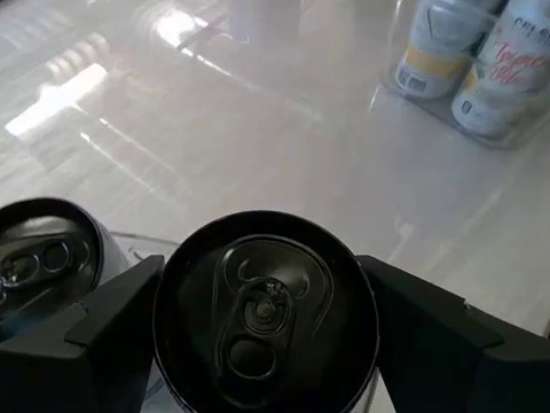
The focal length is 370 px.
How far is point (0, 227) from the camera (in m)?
0.12
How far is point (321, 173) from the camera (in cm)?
32.9
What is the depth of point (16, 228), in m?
0.12
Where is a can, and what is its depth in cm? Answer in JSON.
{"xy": [452, 23], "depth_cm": 29.6}
